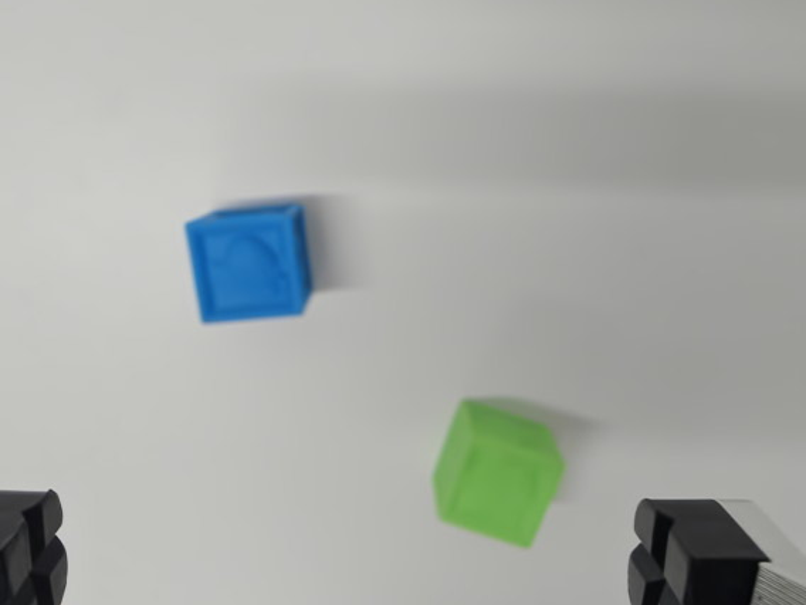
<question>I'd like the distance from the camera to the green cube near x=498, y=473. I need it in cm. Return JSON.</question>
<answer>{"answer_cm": 38.8}</answer>
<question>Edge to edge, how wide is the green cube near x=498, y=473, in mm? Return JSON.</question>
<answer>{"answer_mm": 71}</answer>
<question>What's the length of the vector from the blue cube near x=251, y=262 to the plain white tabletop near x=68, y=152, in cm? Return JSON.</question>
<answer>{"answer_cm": 13.2}</answer>
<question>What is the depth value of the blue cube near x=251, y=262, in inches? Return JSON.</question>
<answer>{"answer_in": 14.5}</answer>
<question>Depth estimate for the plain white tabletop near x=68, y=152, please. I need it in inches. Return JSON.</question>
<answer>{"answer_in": 16.0}</answer>
